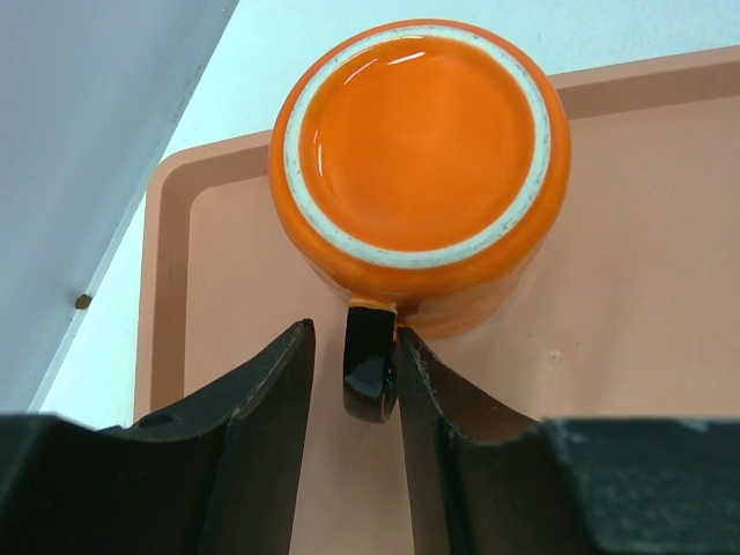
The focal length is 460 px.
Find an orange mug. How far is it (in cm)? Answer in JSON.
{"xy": [420, 147], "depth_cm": 11.9}
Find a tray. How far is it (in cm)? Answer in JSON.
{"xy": [620, 320], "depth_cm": 18.3}
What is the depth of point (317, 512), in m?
0.183
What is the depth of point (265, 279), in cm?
20.9
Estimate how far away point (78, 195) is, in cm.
24.1
